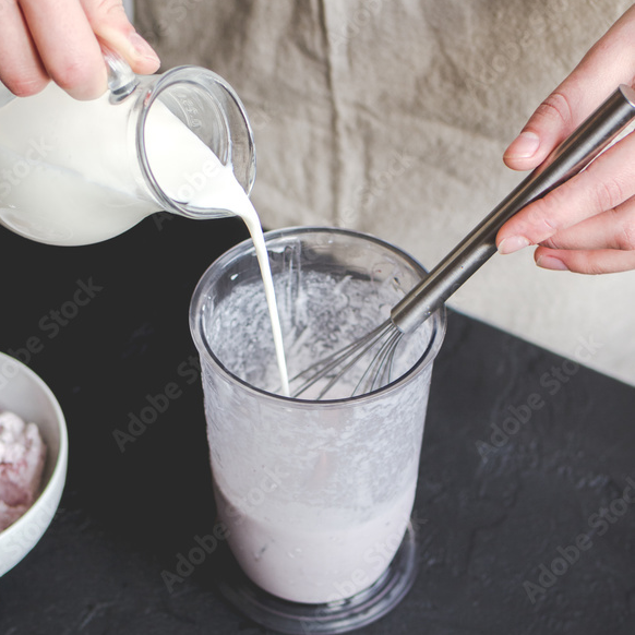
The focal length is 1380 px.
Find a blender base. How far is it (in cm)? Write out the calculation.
Position in the image: (327, 610)
Edges: (236, 608), (410, 586)
Size in pixels = √((410 − 236)² + (608 − 586)²) = 175 px
Actual size ≈ 8.7 cm
Depth = focal length × actual size / size in pixels = 1380 × 8.7 / 175 = 68.6 cm
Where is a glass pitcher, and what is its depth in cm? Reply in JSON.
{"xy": [105, 153], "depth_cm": 57.0}
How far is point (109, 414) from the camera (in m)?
0.757
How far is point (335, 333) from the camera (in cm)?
71.1
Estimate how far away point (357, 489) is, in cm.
62.4
